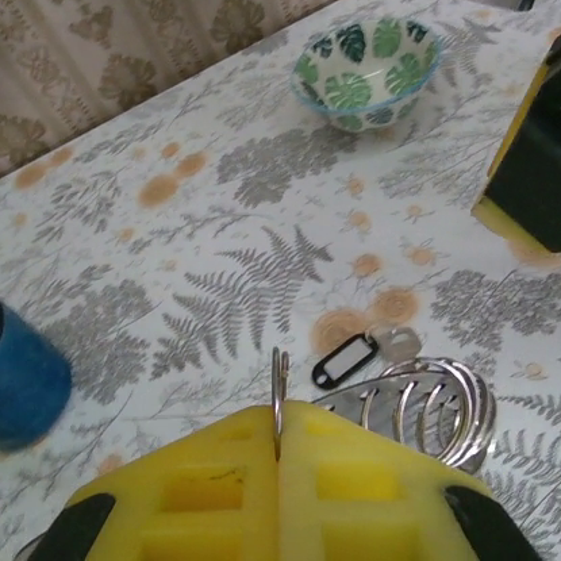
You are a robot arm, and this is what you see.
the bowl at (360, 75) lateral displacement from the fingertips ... right 80 mm
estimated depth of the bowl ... 485 mm
